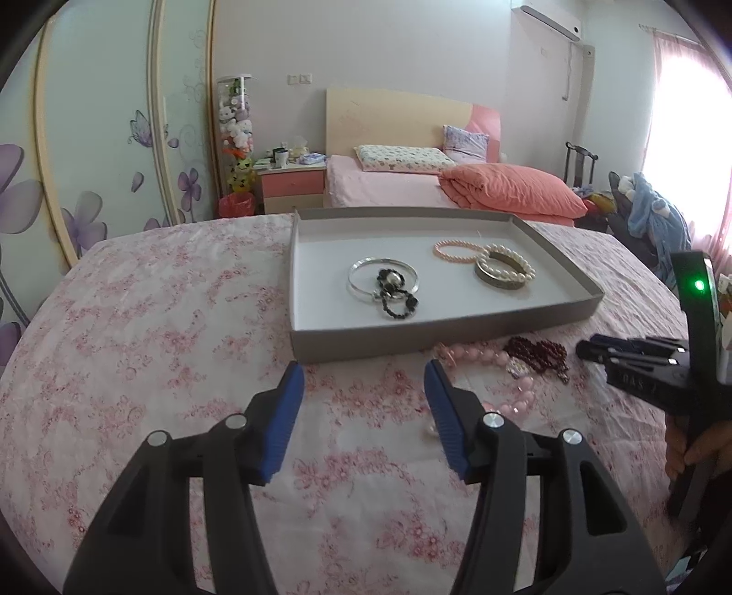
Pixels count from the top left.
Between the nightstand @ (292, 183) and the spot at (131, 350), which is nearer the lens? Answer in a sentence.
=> It's the spot at (131, 350).
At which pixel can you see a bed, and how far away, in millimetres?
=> (457, 183), 1371 mm
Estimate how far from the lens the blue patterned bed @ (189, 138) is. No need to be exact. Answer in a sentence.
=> This image doesn't seem to have a blue patterned bed in it.
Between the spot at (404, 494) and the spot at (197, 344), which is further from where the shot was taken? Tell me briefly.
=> Farther: the spot at (197, 344)
